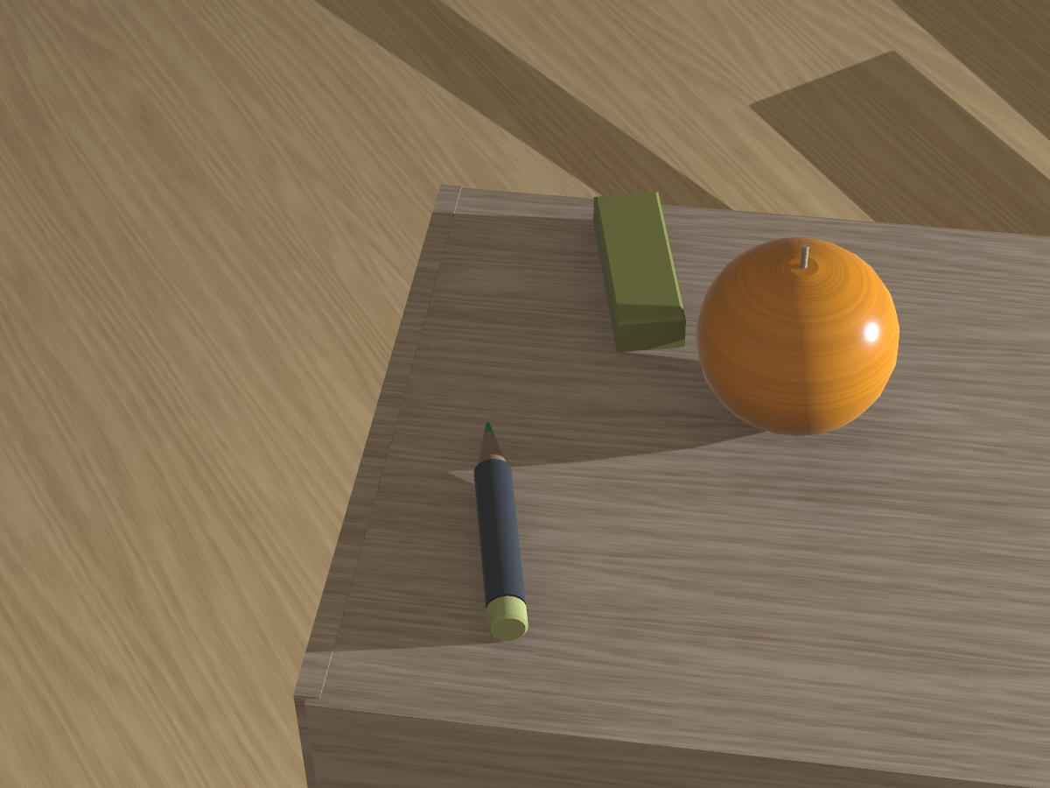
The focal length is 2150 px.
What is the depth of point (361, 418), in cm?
291.2
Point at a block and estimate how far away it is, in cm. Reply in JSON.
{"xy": [639, 272], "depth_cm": 88.1}
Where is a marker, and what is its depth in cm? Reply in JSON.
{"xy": [499, 543], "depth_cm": 78.1}
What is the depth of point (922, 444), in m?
0.832
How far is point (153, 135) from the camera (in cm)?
336.8
